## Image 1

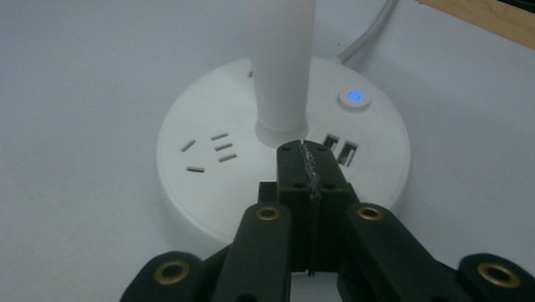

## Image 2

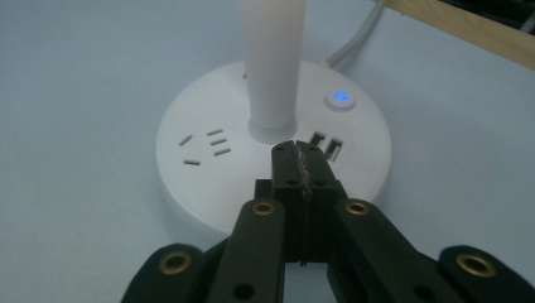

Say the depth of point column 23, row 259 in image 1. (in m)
about 0.135 m
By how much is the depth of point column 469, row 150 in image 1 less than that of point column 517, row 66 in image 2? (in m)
0.047 m
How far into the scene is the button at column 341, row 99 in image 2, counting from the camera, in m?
about 0.143 m
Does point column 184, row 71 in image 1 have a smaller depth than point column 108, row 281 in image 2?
no
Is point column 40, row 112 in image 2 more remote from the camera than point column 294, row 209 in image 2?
yes
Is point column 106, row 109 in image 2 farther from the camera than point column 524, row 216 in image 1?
yes
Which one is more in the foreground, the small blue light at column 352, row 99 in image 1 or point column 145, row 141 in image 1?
the small blue light at column 352, row 99 in image 1
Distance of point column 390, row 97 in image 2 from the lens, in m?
about 0.189 m
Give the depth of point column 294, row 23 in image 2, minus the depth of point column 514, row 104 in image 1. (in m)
-0.095 m
